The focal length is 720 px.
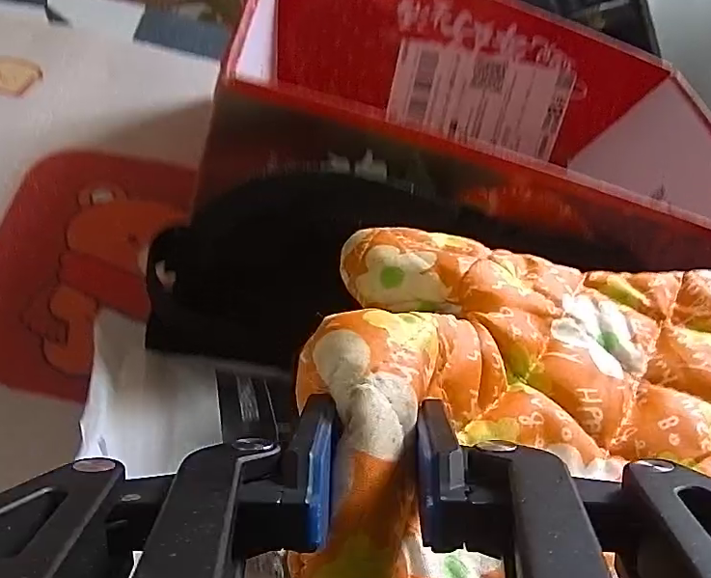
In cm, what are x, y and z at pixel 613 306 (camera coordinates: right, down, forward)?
(7.7, 0.6, 20.8)

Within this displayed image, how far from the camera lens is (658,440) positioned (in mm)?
181

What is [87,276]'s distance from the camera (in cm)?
34.3

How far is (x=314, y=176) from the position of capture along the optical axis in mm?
256

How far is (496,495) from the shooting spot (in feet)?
0.334

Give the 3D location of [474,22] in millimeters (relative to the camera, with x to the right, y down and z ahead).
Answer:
(82, -183, 471)

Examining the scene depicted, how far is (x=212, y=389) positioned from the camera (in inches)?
10.56

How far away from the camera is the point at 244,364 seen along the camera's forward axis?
288mm

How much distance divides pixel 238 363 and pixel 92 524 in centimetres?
20.5

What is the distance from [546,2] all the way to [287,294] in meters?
1.082

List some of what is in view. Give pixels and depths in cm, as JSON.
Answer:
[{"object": "orange floral quilted oven mitt", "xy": [626, 354], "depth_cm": 19.6}, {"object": "white plastic bag", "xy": [153, 393], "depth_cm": 25.5}, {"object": "red cardboard box", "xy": [481, 55], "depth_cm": 48.5}, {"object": "black soft eye mask", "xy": [250, 258], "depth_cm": 26.3}]

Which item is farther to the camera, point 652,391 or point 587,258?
point 587,258

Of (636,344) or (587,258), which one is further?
(587,258)

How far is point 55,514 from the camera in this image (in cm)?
8.2

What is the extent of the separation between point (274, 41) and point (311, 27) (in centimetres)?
3.3

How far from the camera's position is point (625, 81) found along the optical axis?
0.497 meters

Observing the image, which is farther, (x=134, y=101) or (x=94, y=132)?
(x=134, y=101)

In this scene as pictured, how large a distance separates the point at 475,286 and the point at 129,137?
310 millimetres
